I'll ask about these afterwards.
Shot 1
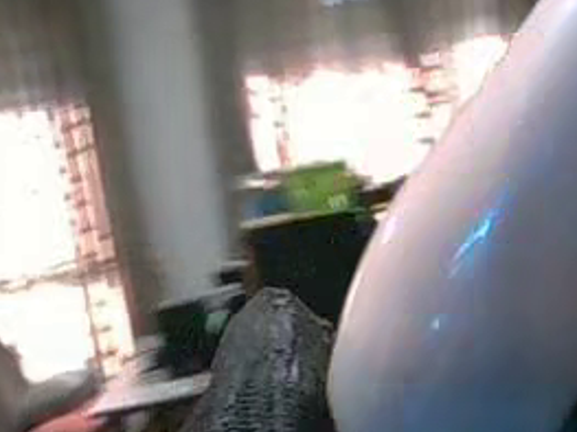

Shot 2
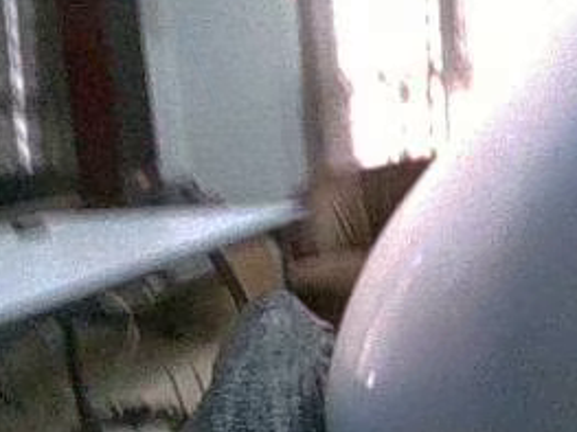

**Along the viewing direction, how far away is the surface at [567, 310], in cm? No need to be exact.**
6

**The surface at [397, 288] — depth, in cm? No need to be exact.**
7

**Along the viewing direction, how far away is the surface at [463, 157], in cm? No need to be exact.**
7

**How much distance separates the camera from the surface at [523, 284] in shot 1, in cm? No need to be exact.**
7

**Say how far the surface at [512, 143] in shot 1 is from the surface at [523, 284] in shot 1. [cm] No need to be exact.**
1

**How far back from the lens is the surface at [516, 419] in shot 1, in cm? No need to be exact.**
7

